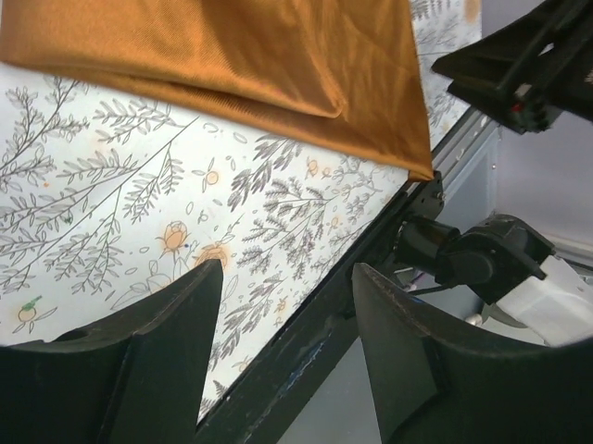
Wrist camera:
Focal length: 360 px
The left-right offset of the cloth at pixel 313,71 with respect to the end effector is 0.019 m to the right.
